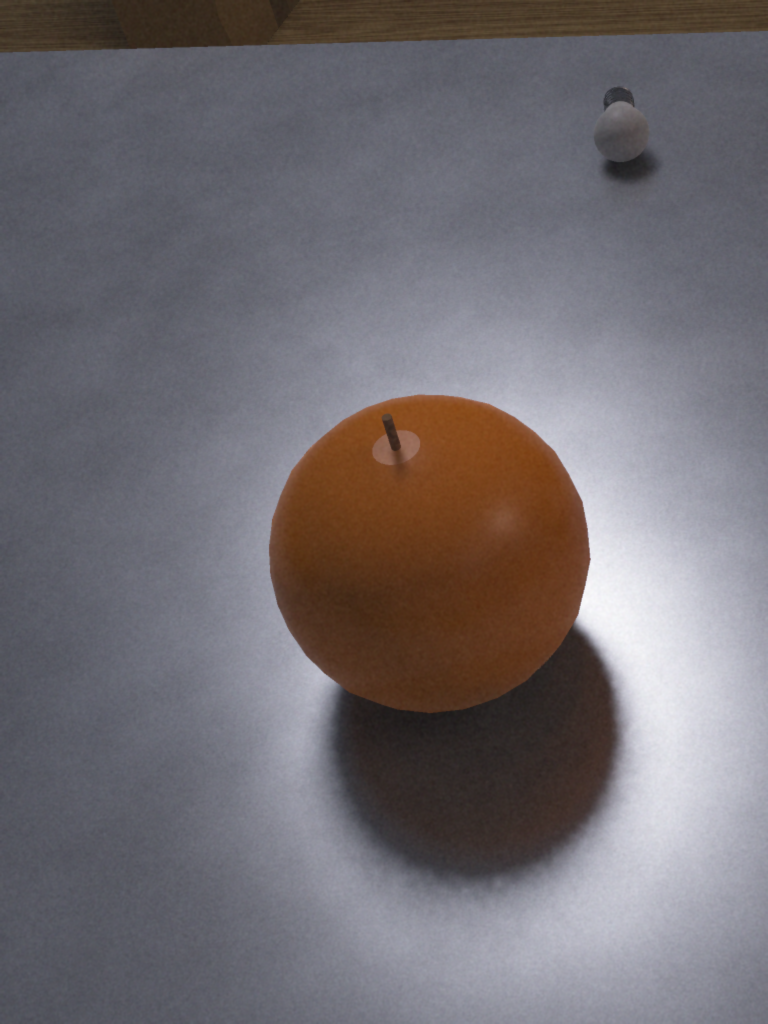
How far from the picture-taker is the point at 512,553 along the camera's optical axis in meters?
0.34

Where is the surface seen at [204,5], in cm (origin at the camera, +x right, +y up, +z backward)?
(-27.5, 77.7, -217.1)

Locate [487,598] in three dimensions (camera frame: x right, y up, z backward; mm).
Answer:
(25, -20, -335)

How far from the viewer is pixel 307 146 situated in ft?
2.00

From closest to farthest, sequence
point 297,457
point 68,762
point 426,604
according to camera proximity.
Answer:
point 426,604, point 68,762, point 297,457

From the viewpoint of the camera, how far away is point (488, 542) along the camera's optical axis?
33.4 cm

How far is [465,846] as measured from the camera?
0.35 m

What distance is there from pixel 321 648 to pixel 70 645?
0.12 metres

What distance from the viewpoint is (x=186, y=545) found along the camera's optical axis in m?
0.45

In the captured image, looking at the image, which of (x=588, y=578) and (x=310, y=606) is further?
(x=588, y=578)

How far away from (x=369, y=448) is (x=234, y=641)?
0.10 meters

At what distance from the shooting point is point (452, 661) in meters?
0.34

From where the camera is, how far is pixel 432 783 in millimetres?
370

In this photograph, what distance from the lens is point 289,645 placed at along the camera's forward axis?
1.361ft

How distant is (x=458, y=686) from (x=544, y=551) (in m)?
0.04

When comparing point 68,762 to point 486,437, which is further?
point 68,762

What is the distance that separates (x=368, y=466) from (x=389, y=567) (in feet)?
0.09
